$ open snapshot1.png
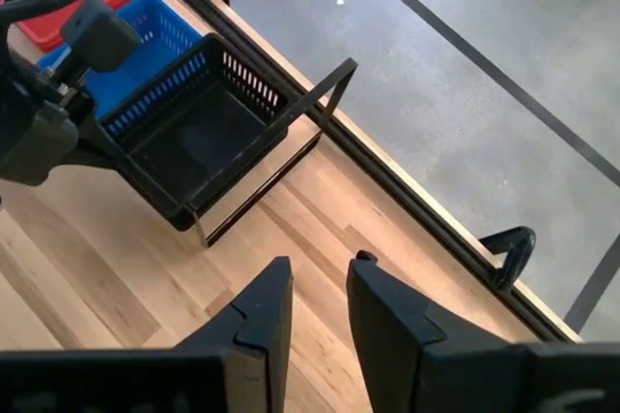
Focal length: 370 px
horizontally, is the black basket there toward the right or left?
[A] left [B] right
[A]
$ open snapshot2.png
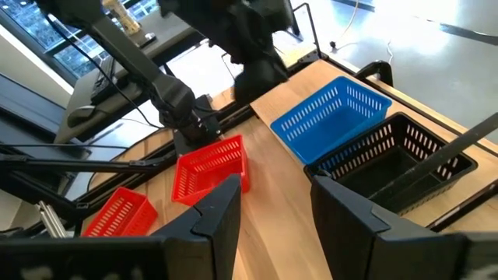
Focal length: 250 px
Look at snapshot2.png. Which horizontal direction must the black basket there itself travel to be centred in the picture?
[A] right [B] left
[B]
